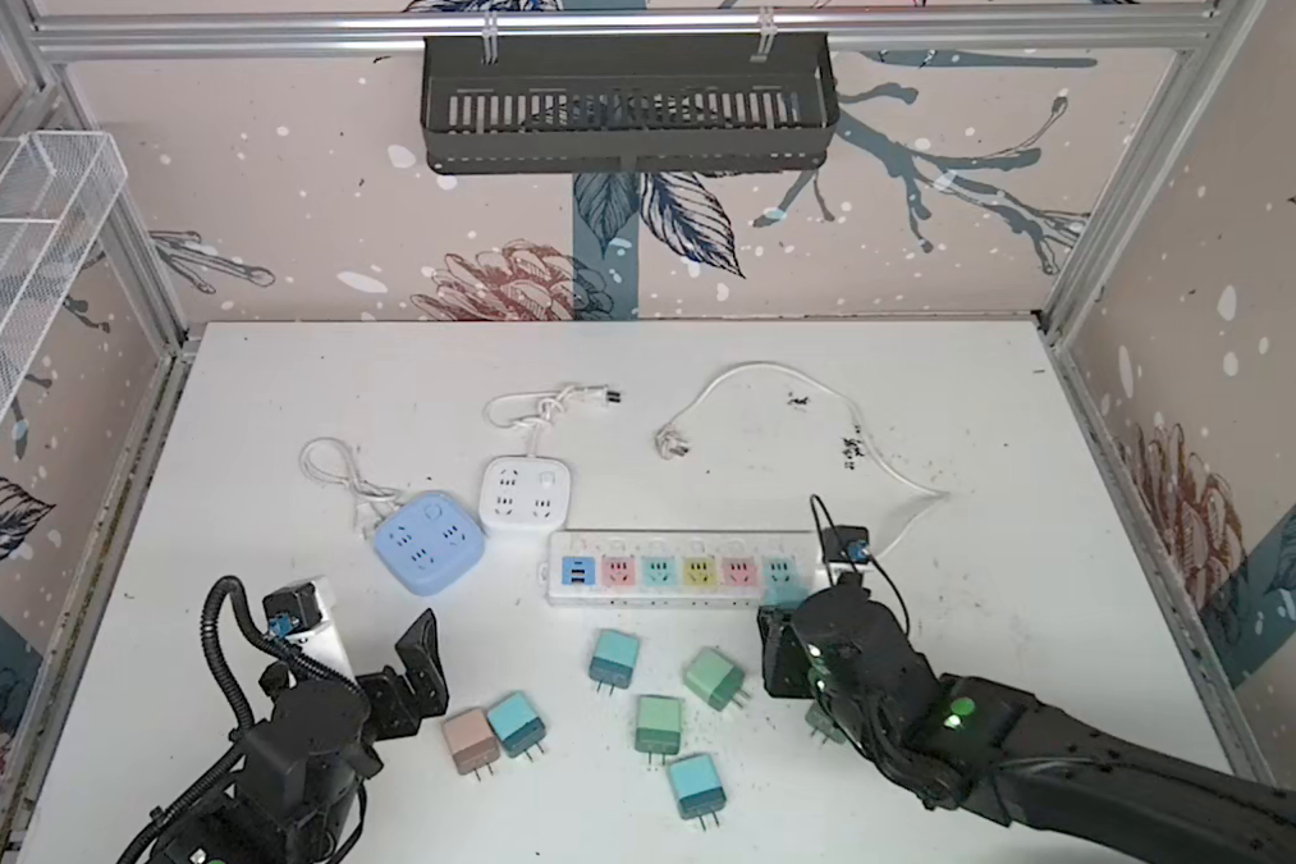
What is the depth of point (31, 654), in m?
0.977
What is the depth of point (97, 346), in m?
1.133
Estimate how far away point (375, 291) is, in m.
1.239
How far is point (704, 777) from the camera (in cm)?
84.7
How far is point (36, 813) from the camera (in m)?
0.850
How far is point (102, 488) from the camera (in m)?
1.136
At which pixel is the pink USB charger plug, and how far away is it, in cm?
(471, 743), 86.4 cm
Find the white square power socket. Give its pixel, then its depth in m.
(517, 490), 1.039 m
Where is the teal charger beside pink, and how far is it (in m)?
(517, 723), 0.871 m
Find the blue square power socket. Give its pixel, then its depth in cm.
(433, 540), 100.1 cm
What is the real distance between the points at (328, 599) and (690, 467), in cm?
50.9
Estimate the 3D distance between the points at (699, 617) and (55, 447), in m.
0.727
